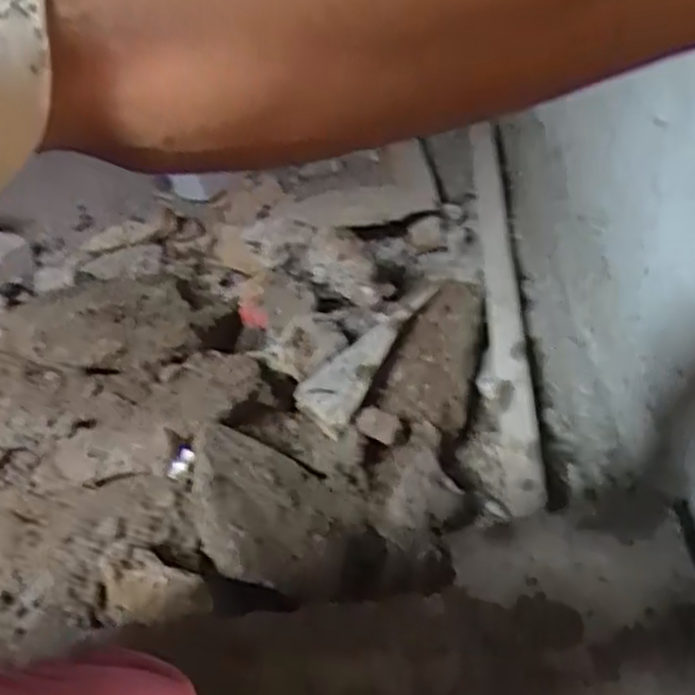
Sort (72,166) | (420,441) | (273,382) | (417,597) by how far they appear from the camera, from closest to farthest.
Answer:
(417,597)
(420,441)
(273,382)
(72,166)

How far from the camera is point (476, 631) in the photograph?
2.089 ft

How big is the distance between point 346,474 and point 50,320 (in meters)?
0.454

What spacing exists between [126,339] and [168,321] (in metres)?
0.083

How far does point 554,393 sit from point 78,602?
2.189 feet

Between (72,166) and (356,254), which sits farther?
(72,166)

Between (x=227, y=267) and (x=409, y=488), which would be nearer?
(x=409, y=488)

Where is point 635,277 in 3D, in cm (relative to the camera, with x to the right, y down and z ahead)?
(30.2, -7.3, 83.1)

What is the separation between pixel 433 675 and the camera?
621 millimetres

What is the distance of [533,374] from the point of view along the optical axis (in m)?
1.141

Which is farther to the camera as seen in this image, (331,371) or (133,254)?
(133,254)

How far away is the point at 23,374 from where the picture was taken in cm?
103.2

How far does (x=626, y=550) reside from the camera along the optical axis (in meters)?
0.668

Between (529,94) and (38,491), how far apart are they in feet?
2.781

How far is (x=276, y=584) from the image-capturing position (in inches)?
30.19

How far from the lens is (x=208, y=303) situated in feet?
4.233

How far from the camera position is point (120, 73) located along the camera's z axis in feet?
0.666

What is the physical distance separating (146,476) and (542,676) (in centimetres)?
46.2

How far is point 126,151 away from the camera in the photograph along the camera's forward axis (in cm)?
22.1

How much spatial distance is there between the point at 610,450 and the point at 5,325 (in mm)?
860

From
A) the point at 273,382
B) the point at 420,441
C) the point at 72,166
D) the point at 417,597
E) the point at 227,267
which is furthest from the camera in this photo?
the point at 72,166

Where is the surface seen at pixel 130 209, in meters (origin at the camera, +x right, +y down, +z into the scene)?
(-0.476, -0.302, 1.753)

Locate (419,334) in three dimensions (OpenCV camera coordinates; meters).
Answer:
(0.104, -0.019, 1.143)
